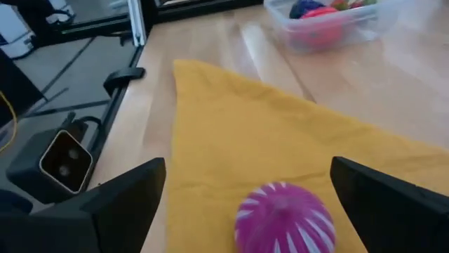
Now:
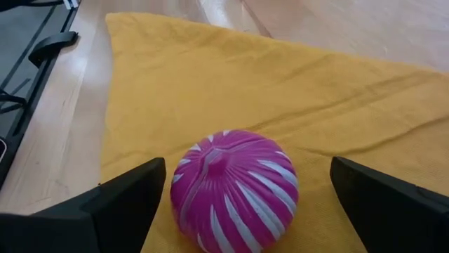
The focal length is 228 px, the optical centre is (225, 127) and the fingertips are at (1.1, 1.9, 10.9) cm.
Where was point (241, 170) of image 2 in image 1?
[300, 216]
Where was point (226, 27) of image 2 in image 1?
[276, 87]
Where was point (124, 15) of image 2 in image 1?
[189, 63]
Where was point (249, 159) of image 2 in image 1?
[305, 209]
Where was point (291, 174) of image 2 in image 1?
[331, 224]
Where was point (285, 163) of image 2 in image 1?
[327, 215]
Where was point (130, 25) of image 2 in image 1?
[194, 72]
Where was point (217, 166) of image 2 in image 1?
[283, 211]
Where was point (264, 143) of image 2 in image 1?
[312, 196]
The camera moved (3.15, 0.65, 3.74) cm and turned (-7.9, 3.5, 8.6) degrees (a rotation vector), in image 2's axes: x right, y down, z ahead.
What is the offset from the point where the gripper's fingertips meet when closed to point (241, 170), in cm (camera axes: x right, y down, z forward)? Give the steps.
In image 1: (300, 216)
Lens distortion: small
With the camera's turn undone = (300, 216) rotated by (7.9, -3.5, -8.6) degrees = (292, 170)
Disparity in x = 292 - 241 = 51 px
Pixels from centre = 292 - 225 = 67 px
Depth = (focal length · move right - pixels from centre · move ahead) / disparity = (228 · 3.15 - 67 · 3.74) / 51 = (718.2 - 250.58) / 51 = 467.62 / 51 = 9.2 cm
Right of the camera = (x - centre x) · depth / focal length = (241 - 225) · 9.2 / 228 = 0.6 cm
Down from the camera = (y - centre y) · depth / focal length = (170 - 127) · 9.2 / 228 = 1.7 cm
Offset = (right, down, depth) - fingertips = (0.6, 1.7, 9.2) - (1.1, 1.9, 10.9) = (-0.5, -0.2, -1.7) cm
Would the fingertips close on that exact spot? yes
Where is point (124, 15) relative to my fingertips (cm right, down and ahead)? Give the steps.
In image 1: (189, 63)
Lens distortion: small
With the camera's turn undone = (189, 63) rotated by (7.9, -3.5, -8.6) degrees = (160, 34)
Disparity in x = 160 - 124 = 36 px
Pixels from centre = 160 - 225 = -65 px
Depth = (focal length · move right - pixels from centre · move ahead) / disparity = (228 · 3.15 - (-65) · 3.74) / 36 = (718.2 - (-243.1)) / 36 = 961.3 / 36 = 26.7 cm
Right of the camera ≈ -12.0 cm
Down from the camera ≈ -13.3 cm
Offset = (right, down, depth) - fingertips = (-12.0, -13.3, 26.7) - (1.1, 1.9, 10.9) = (-13.1, -15.2, 15.8) cm
Would the fingertips close on that exact spot? no
